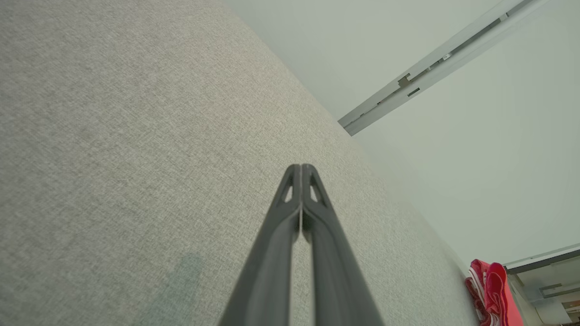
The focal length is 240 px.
depth at the garment at [496, 302] - 43 cm
depth at point [79, 282] - 11 cm
depth at point [542, 303] - 316 cm
depth at point [161, 104] - 19 cm
depth at point [462, 179] - 80 cm
depth at point [192, 257] - 15 cm
point [184, 135] vs point [98, 155] closest - point [98, 155]
